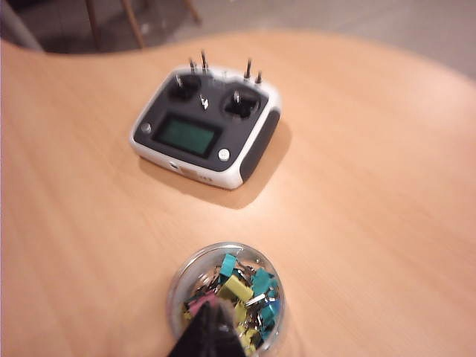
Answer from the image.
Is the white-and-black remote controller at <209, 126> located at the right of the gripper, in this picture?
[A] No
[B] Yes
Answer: A
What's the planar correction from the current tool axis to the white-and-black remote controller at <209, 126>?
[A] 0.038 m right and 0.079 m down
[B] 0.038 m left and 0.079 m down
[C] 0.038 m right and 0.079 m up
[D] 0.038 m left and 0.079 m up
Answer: B
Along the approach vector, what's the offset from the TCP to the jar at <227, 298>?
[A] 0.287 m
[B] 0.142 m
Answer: B
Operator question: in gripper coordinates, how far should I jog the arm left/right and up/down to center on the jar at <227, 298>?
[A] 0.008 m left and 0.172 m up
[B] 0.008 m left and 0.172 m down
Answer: B
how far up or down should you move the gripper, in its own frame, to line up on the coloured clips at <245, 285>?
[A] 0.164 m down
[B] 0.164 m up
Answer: A
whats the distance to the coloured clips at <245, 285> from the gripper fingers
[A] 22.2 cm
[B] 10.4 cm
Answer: A
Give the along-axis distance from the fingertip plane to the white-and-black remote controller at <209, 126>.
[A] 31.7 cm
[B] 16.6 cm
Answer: A
